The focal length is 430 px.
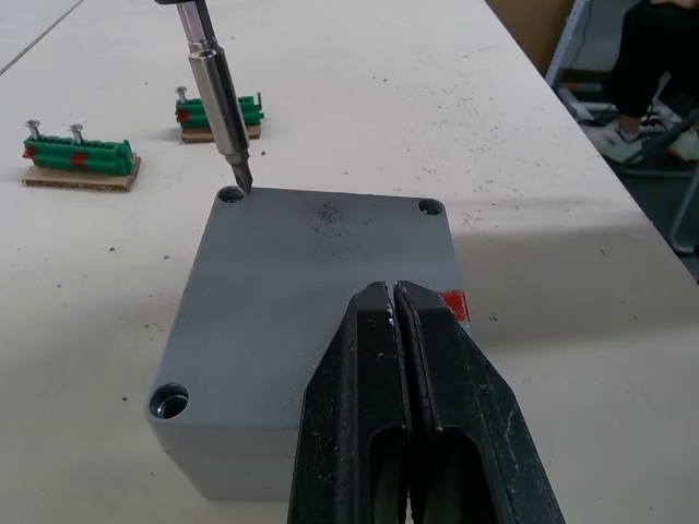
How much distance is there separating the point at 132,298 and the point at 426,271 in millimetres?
116

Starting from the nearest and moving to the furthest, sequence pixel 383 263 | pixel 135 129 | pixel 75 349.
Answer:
pixel 383 263 < pixel 75 349 < pixel 135 129

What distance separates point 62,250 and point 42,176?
0.05 m

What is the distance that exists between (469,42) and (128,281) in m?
0.35

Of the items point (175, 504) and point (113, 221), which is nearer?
point (175, 504)

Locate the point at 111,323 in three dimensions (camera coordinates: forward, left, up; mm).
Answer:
(156, 87, -24)

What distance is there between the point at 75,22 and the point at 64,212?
0.758 feet

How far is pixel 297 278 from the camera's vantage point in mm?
109

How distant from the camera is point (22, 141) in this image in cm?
22.4

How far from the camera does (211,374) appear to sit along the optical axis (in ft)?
0.30

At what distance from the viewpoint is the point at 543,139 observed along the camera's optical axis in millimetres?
278

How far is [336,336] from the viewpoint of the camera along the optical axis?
8.1 cm

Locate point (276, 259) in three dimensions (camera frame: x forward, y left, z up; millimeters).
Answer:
(113, 19, 0)

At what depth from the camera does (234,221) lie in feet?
0.40

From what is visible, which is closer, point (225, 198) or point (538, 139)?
point (225, 198)

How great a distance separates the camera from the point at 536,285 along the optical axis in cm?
18.8

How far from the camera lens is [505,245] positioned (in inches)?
8.01
